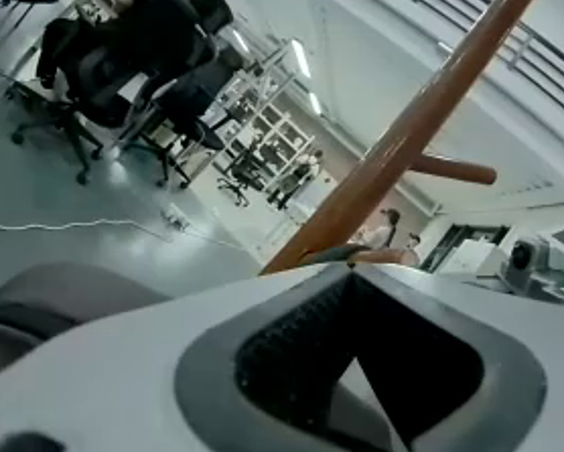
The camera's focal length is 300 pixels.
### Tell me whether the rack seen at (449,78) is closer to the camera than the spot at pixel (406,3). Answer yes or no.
Yes

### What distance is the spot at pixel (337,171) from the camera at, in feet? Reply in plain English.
The camera's distance to the spot at pixel (337,171) comes out to 15.7 feet.

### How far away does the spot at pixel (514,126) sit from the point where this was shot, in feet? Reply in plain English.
Relative to the camera, the spot at pixel (514,126) sits at a depth of 7.5 feet.

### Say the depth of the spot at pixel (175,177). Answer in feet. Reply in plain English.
The camera's distance to the spot at pixel (175,177) comes out to 9.2 feet.

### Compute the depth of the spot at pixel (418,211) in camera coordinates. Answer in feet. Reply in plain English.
Measured from the camera, the spot at pixel (418,211) is 17.3 feet away.

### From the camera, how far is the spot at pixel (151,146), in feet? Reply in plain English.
The distance from the camera to the spot at pixel (151,146) is 8.5 feet.

